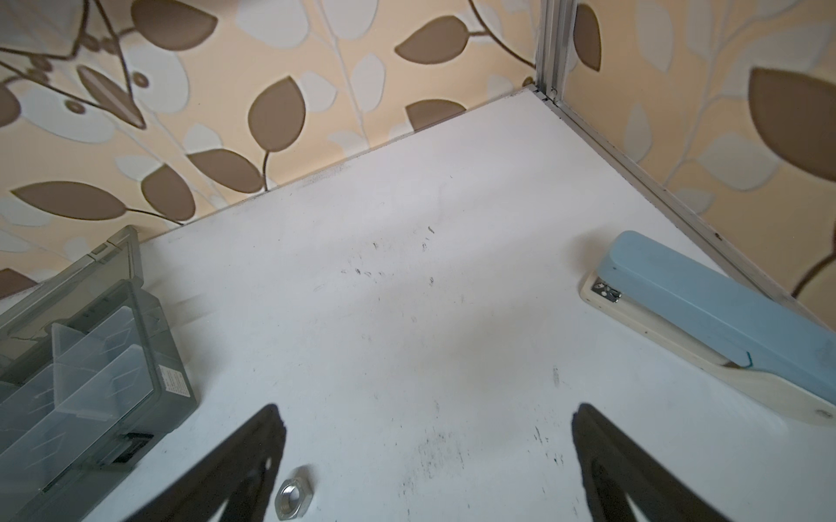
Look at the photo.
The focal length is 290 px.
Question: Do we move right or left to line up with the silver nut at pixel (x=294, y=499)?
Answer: left

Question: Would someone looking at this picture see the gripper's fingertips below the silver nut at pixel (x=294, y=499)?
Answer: no

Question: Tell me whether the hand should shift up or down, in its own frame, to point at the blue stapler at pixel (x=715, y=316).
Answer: down

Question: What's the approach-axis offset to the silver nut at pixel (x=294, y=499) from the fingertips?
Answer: 6.5 cm

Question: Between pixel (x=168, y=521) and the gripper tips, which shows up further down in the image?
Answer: pixel (x=168, y=521)

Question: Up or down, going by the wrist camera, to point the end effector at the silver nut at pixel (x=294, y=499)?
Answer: down

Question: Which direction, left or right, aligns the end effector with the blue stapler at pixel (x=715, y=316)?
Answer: right

